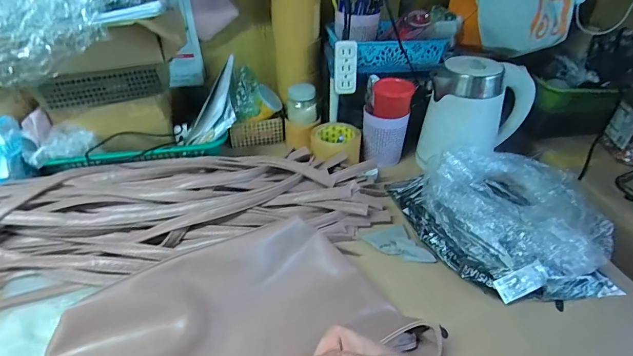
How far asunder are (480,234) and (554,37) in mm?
528

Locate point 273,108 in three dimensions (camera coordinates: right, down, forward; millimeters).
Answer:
(-94, -153, 804)

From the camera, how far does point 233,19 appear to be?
0.785 meters

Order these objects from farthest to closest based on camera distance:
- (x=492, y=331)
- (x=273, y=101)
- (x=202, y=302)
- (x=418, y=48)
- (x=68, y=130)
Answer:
1. (x=273, y=101)
2. (x=418, y=48)
3. (x=68, y=130)
4. (x=492, y=331)
5. (x=202, y=302)

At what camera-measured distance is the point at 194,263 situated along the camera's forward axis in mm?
436

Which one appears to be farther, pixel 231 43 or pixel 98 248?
pixel 231 43

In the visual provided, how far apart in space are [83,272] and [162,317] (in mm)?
192

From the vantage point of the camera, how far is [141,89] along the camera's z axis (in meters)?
0.686

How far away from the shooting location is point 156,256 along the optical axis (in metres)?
0.530

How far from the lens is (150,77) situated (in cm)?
67.1

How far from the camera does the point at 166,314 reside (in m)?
0.412

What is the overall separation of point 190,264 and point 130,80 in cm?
41.6

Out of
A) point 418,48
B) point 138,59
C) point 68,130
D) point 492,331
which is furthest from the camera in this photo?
point 418,48

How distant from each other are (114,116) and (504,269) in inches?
28.41

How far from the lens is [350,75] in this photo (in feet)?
2.370

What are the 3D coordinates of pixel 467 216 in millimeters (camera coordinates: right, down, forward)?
(214, 55, 518)

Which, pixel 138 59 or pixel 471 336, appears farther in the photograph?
pixel 138 59

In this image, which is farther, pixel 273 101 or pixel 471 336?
pixel 273 101

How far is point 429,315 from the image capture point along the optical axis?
0.545m

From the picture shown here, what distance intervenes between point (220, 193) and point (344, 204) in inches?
8.16

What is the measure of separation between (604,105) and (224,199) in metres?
0.821

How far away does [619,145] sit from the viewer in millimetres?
833

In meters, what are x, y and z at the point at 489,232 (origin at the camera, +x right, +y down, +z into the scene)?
(0.238, 0.074, 0.502)
